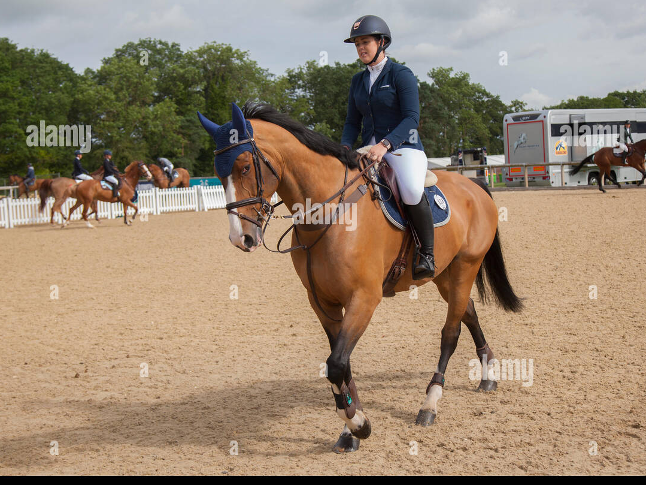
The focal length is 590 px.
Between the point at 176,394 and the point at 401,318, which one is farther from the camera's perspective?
the point at 401,318

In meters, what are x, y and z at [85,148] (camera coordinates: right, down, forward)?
(-24.59, -9.75, 61.53)

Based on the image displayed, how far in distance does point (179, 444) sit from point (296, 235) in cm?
189

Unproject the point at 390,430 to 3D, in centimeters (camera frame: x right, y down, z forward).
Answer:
(55, 152, 479)

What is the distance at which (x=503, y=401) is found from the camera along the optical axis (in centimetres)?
523

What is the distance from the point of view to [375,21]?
185 inches

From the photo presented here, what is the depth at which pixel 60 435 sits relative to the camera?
194 inches

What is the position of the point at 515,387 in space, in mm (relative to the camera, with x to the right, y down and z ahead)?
(1809, 1363, 5573)

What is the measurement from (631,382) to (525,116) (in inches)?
1200

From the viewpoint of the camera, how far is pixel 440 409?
518cm

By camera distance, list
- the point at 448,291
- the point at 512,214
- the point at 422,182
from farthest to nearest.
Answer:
the point at 512,214 > the point at 448,291 > the point at 422,182

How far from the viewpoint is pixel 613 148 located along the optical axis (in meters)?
25.5

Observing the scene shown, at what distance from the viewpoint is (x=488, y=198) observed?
20.6 feet

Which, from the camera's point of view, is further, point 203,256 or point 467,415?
point 203,256

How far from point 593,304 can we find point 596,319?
77 cm

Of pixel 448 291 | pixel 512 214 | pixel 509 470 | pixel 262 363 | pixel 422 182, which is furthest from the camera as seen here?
pixel 512 214

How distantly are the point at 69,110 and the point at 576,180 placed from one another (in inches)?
2258

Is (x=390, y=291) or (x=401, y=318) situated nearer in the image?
(x=390, y=291)

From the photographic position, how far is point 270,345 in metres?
7.56

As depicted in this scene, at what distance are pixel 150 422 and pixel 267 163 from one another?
2649 millimetres

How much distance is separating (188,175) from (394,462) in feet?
118

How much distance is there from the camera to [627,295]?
8621 millimetres
